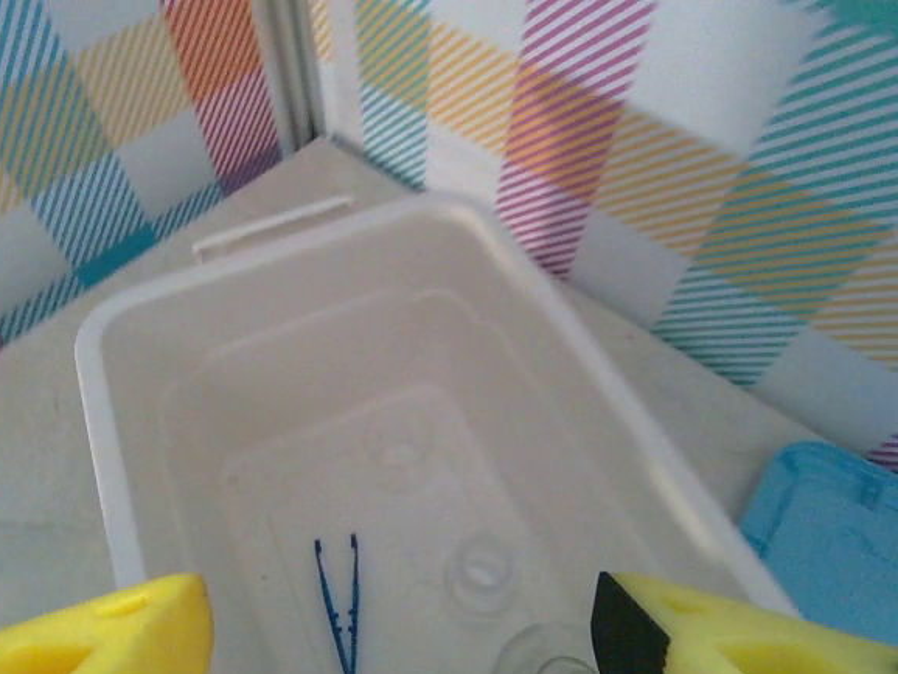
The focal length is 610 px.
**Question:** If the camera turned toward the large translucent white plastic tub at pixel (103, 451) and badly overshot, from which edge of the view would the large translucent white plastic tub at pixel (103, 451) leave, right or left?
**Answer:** right

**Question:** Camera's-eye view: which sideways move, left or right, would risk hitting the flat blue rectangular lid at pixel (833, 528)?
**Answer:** right

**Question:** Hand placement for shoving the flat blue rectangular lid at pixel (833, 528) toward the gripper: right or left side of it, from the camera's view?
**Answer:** right

